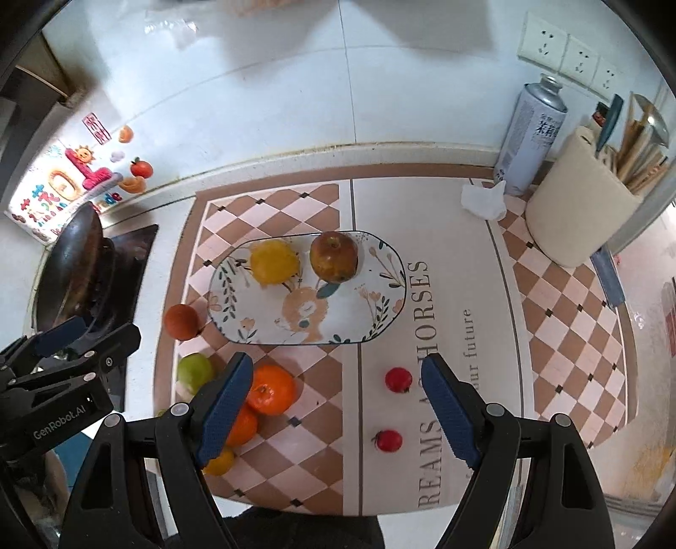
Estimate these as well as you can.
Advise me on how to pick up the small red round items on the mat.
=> Grip each one gently around its sides with light pressure, so that it doesn't get squashed or roll away.
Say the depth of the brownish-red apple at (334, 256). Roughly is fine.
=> About 32 cm.
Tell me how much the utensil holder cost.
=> I can't tell what the utensil holder cost from a photo.
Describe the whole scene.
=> A kitchen counter is covered with a mat that has checkered sections and printed lettering, and a patterned plate with two pieces of fruit sits on it. More fruit and two small red round items lie around the plate, with a spray can and a container of utensils near the tiled wall. Black robot arms reach in from the bottom and left, and a dark pan sits on a stove at the left.
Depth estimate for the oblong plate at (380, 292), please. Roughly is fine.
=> About 35 cm.
